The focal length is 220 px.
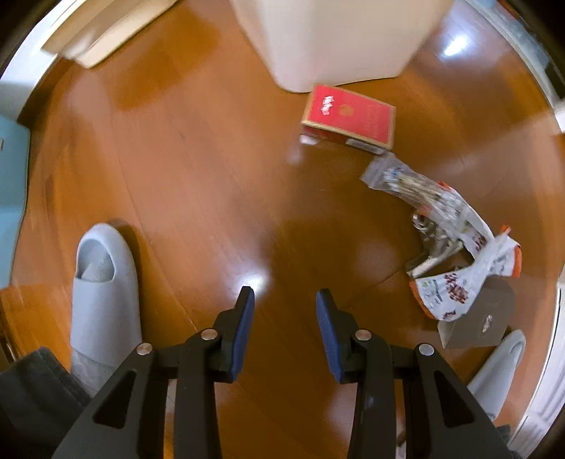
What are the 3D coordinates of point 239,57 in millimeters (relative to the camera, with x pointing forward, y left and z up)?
(195, 51, 227)

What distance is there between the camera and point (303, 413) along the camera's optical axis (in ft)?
0.641

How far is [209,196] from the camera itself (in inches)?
7.89

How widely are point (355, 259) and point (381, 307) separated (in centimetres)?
5.8

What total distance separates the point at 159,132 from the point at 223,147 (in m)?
0.092

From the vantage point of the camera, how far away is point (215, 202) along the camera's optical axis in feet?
0.656

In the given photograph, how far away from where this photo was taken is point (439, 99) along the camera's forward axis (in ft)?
0.586

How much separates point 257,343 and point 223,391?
8.6 cm

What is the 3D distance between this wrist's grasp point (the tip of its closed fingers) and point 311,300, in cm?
7.4

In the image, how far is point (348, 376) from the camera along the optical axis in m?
0.060

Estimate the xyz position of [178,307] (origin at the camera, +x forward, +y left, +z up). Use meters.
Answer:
(0.203, 0.109, -0.072)

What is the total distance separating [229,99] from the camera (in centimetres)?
19.7

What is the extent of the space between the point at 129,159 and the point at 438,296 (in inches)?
15.17

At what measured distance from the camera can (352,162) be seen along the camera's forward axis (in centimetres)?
19.1

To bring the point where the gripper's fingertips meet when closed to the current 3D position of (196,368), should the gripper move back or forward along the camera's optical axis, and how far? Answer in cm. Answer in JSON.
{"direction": "back", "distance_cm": 7.5}

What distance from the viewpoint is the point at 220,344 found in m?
0.072

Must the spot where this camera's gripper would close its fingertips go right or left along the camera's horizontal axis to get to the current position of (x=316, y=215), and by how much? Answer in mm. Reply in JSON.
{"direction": "right", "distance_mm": 32}

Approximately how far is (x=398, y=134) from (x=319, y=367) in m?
0.258

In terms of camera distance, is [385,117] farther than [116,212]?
No

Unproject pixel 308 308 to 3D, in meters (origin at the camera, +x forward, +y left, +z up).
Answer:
(0.196, -0.026, -0.065)

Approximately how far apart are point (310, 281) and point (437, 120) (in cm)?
24.4

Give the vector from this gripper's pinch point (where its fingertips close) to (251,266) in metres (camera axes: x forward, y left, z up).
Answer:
(0.068, 0.027, 0.009)

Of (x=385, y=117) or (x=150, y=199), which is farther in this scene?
(x=150, y=199)

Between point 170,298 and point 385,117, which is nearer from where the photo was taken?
point 385,117

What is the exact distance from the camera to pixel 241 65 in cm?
19.5
